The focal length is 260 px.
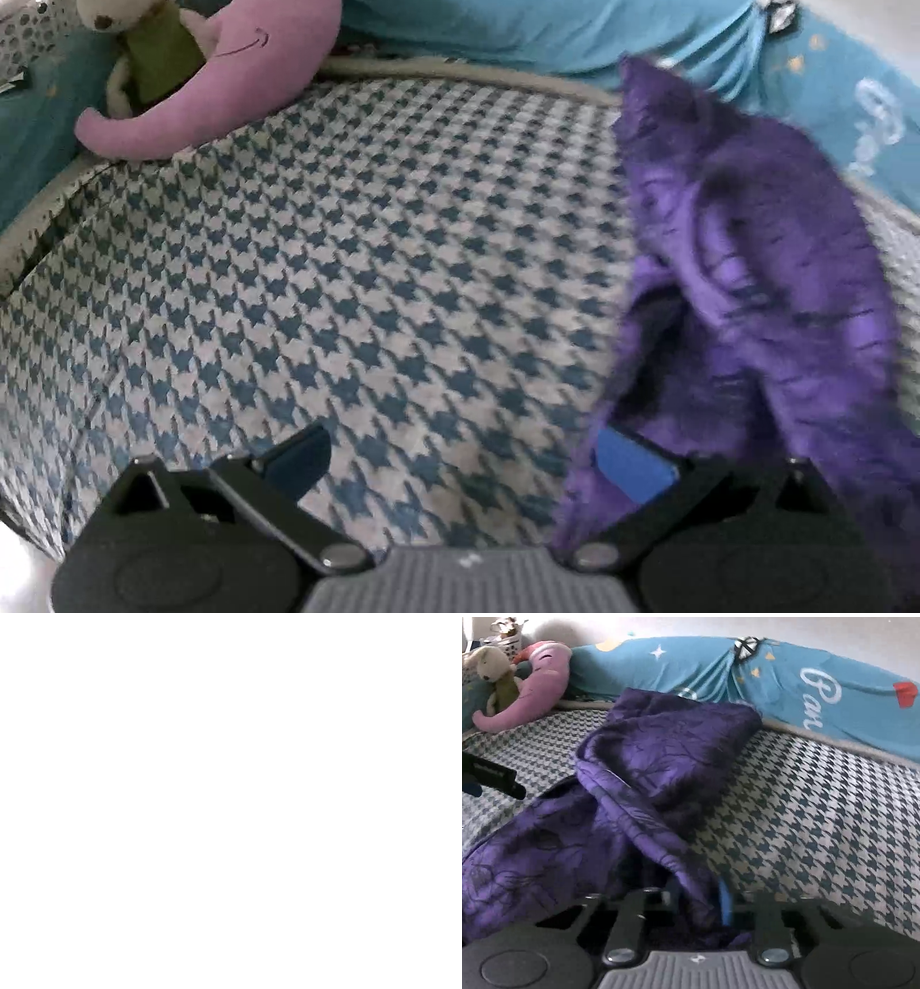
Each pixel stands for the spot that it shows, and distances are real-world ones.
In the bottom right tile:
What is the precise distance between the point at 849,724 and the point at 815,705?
70mm

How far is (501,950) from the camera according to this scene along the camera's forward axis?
0.047 metres

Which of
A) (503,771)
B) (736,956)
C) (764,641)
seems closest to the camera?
(736,956)

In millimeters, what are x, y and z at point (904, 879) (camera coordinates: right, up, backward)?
(223, -76, -200)

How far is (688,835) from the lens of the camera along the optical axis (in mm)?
260

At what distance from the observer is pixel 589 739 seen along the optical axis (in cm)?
33.0

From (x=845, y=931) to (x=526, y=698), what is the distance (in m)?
0.690

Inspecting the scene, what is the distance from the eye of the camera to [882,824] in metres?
0.260

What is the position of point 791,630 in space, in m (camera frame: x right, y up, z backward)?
(0.212, 0.375, -0.449)

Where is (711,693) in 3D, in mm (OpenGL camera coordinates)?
(40, 224, -502)

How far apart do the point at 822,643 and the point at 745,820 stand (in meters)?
0.446

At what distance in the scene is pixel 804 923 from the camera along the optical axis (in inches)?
2.71

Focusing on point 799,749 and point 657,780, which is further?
point 799,749

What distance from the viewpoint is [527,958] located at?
0.046 meters

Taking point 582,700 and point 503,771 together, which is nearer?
point 503,771

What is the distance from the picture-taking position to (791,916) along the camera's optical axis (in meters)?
0.075

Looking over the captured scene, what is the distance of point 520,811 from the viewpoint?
0.306 meters

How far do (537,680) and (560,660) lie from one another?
0.297ft

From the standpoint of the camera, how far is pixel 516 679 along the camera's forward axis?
564mm

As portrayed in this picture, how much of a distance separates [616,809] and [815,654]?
449mm

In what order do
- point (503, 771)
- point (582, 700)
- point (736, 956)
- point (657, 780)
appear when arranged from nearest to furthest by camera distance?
point (736, 956) < point (503, 771) < point (657, 780) < point (582, 700)

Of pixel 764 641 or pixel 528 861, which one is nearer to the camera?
pixel 528 861

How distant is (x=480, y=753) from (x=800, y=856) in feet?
2.120
